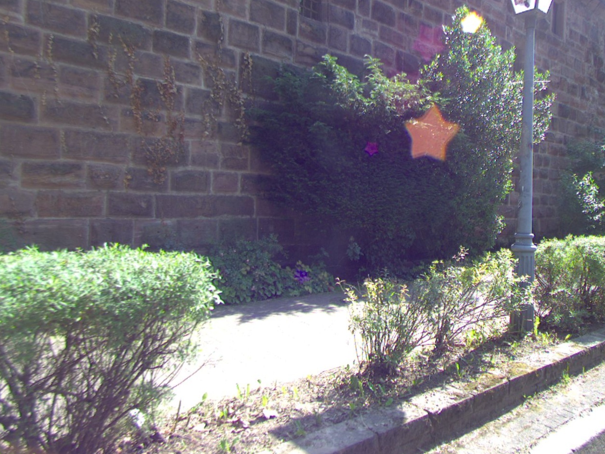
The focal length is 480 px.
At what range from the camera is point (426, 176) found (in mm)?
8518

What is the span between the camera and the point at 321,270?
778cm

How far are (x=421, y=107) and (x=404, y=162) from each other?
0.98 m

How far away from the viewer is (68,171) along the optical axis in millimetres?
6584

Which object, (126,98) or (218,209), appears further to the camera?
(218,209)

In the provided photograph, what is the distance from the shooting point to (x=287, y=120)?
795 cm

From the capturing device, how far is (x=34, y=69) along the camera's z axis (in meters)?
6.25

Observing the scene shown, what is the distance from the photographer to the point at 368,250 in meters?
8.25

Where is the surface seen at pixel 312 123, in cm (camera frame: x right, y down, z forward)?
(17, -158, 755)

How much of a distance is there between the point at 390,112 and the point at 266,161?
2.30 m

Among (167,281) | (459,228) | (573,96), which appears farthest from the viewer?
(573,96)

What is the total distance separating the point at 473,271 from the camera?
953cm

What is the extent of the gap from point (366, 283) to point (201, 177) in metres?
3.22

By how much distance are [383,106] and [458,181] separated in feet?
8.54

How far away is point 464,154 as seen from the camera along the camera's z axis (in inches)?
357

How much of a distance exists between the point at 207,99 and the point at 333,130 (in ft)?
6.74

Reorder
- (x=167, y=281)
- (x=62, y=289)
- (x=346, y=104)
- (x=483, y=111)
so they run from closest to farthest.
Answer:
(x=62, y=289) < (x=167, y=281) < (x=346, y=104) < (x=483, y=111)

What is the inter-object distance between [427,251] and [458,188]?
102 inches

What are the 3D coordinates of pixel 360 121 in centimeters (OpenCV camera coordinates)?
(98, -171, 796)

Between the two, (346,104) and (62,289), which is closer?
(62,289)

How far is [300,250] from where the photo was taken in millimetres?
9009

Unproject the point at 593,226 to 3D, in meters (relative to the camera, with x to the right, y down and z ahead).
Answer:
(8.47, -0.03, 13.53)

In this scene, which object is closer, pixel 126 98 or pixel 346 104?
pixel 126 98
